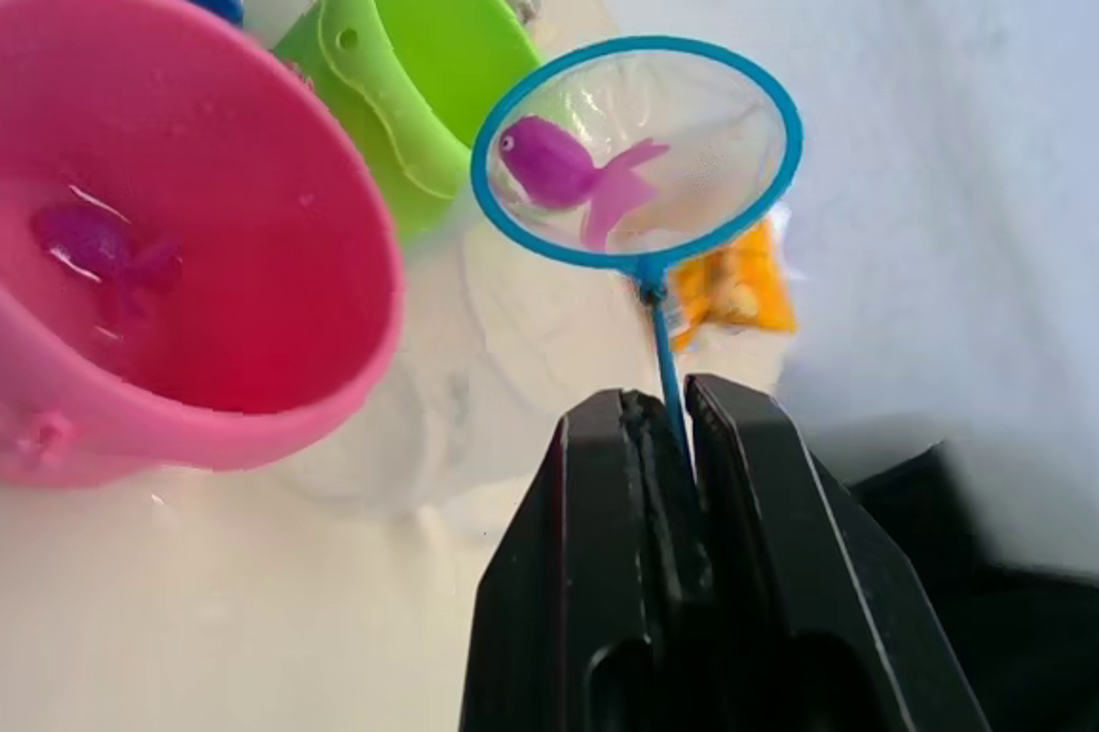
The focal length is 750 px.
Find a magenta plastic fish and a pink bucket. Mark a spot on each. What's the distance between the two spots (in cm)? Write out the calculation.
Magenta plastic fish: pixel (545, 156), depth ≈ 17.7 cm
Pink bucket: pixel (141, 107), depth ≈ 19.5 cm
Gap across the image ≈ 11.1 cm
Depth gap = 19.5 - 17.7 = 1.8 cm
Distance = sqrt(gap across the image^2 + depth gap^2) = sqrt(11.1^2 + 1.8^2) = 11.2 cm
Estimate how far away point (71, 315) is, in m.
0.213
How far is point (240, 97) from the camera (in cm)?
20.1
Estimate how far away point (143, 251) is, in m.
0.227
